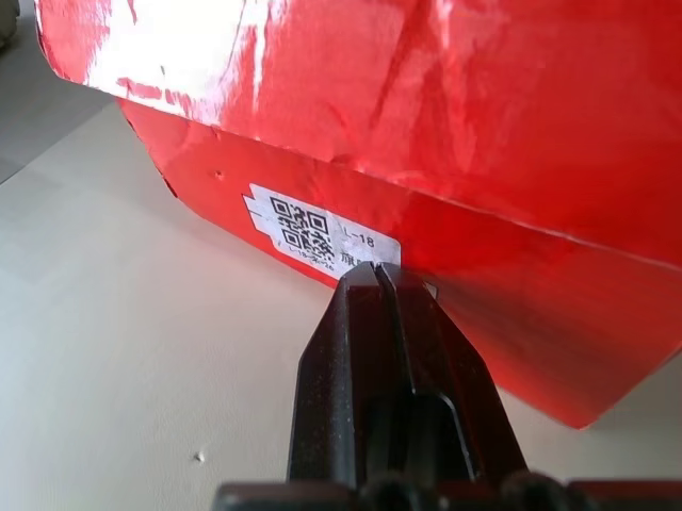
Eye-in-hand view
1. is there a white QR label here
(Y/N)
Y
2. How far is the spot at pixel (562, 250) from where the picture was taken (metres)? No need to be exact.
0.07 m, roughly.
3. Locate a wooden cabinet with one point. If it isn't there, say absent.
absent
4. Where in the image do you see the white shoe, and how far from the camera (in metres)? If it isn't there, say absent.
absent
